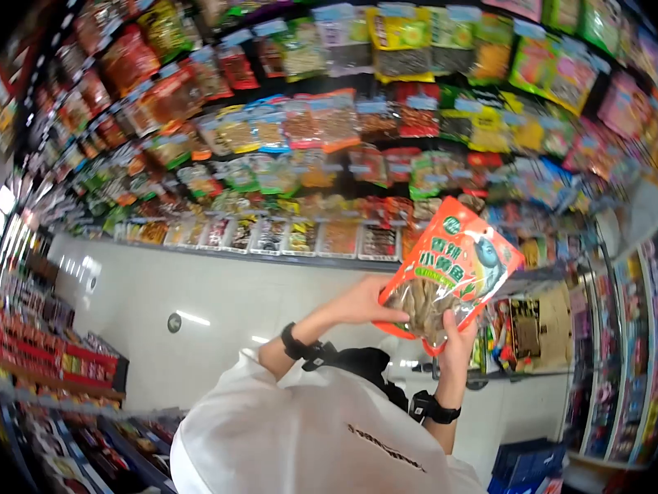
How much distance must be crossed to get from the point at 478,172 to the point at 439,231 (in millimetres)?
815

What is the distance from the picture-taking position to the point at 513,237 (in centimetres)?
140.1

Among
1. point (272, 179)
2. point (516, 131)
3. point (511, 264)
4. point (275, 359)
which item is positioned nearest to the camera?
point (511, 264)

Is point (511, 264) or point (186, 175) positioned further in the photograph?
point (186, 175)

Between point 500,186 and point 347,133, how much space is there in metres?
0.758

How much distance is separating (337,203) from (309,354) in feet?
3.292

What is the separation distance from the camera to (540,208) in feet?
3.204

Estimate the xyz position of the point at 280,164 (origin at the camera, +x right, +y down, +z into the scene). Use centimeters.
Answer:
(-22.5, -37.5, 110.3)

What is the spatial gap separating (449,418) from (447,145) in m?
0.973

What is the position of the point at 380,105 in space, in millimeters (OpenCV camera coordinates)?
(176, -492, 770)

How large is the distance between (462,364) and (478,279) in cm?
14.5

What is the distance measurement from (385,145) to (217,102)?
797 mm

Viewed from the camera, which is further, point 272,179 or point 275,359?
point 272,179

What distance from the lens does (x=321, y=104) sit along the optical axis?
778 mm

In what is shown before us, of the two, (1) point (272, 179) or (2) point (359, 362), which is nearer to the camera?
(2) point (359, 362)

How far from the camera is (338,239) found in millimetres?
1644

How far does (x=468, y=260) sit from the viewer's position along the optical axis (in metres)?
0.346

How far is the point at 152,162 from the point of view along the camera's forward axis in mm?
1145

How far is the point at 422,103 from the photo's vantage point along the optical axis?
0.640 m

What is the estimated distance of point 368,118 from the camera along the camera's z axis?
2.680 ft

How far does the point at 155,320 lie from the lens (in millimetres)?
1705

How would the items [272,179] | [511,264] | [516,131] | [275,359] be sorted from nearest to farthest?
1. [511,264]
2. [275,359]
3. [516,131]
4. [272,179]

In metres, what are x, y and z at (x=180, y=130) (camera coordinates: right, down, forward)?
(-0.715, -0.556, 0.968)
